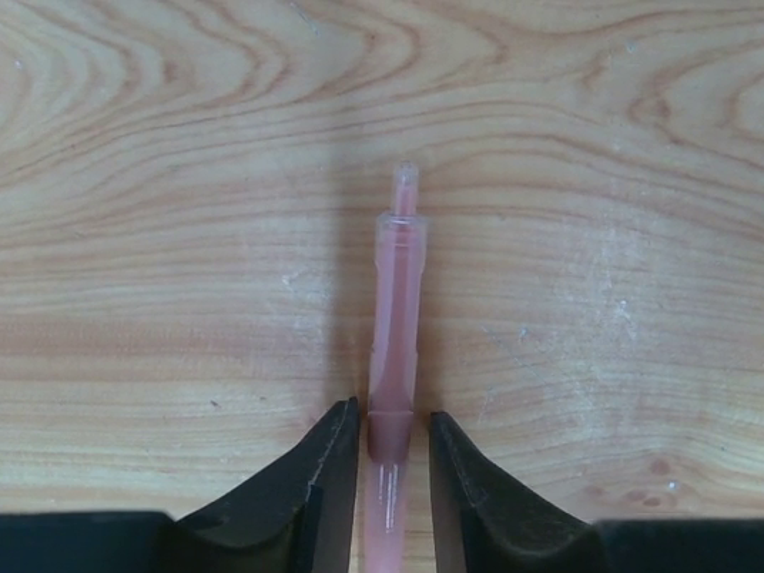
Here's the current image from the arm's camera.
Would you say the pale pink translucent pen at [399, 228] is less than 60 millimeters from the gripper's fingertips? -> Yes.
